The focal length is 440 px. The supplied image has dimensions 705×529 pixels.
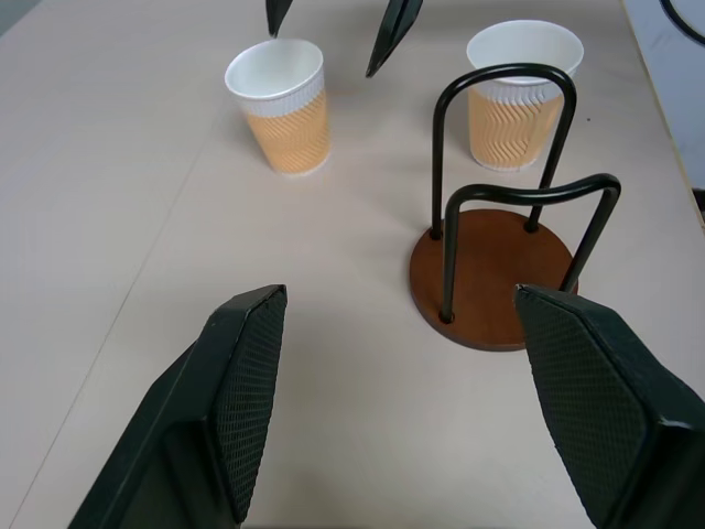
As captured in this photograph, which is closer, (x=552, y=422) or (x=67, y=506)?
(x=552, y=422)

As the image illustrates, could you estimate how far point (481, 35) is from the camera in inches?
12.81

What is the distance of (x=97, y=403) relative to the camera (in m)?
0.275

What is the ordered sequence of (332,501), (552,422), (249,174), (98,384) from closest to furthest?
1. (552,422)
2. (332,501)
3. (98,384)
4. (249,174)

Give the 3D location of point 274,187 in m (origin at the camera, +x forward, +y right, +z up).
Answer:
(0.363, -0.065, 0.066)

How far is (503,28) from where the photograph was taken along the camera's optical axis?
1.067ft

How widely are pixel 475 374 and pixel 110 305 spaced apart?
0.855ft

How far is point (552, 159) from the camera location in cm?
23.9

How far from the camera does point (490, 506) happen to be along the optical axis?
210mm

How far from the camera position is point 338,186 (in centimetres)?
35.2

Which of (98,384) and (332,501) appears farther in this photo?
(98,384)

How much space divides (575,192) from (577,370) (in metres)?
0.111

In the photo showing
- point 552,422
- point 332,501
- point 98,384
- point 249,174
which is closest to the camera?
point 552,422

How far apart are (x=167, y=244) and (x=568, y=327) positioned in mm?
327

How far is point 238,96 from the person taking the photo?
29.9 centimetres

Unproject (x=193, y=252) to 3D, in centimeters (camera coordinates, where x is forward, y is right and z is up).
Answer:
(33.7, -12.4, 1.0)

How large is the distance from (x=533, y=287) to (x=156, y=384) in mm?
81

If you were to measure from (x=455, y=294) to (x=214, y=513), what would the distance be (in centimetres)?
22.5

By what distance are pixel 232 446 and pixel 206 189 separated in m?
0.340

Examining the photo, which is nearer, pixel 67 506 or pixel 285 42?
pixel 67 506

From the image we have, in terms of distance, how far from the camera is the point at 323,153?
0.362 metres

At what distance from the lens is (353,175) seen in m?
0.356

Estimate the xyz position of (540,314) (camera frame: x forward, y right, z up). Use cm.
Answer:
(9.2, 4.0, -1.0)
